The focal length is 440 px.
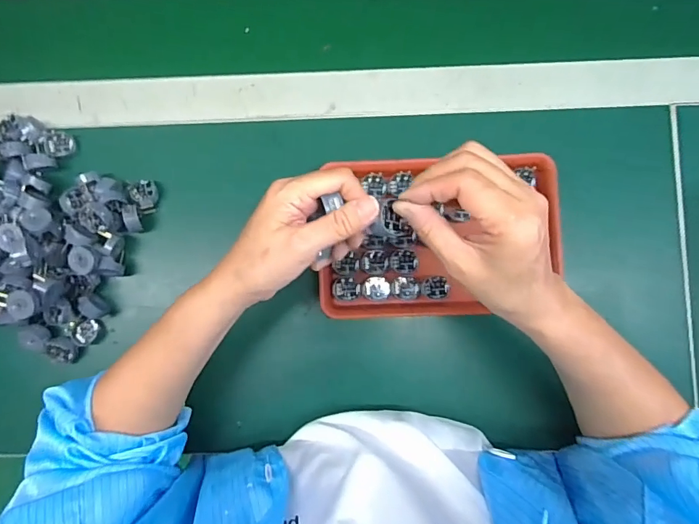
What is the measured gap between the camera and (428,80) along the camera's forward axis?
472mm

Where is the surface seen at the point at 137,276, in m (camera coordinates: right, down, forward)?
(-0.230, 0.016, 0.467)

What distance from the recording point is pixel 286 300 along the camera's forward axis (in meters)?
0.45

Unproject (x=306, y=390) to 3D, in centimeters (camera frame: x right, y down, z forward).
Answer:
(-4.4, 13.0, 44.3)

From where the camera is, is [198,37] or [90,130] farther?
[198,37]

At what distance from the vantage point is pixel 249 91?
0.48m

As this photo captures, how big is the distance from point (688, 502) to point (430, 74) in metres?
0.41

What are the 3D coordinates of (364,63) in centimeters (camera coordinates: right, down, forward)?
(2.1, -29.2, 64.7)

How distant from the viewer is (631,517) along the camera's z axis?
0.27 m

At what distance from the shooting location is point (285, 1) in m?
0.60

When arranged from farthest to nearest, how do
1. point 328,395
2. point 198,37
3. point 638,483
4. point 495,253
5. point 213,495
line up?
point 198,37 > point 328,395 > point 213,495 > point 638,483 > point 495,253

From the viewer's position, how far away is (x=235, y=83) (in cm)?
47.6

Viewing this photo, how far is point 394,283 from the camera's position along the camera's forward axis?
0.45 metres

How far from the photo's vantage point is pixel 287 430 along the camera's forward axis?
1.429ft

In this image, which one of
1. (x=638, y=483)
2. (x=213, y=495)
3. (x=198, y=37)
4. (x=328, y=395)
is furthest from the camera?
(x=198, y=37)

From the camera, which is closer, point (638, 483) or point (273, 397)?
point (638, 483)

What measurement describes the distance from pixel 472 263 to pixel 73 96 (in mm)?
452

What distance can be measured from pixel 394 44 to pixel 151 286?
461mm

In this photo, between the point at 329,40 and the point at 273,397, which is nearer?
the point at 273,397

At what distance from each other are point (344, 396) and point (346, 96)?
31.2cm

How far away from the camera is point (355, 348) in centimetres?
44.7

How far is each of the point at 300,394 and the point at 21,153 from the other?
380 mm

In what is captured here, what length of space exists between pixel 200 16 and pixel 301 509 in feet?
2.00
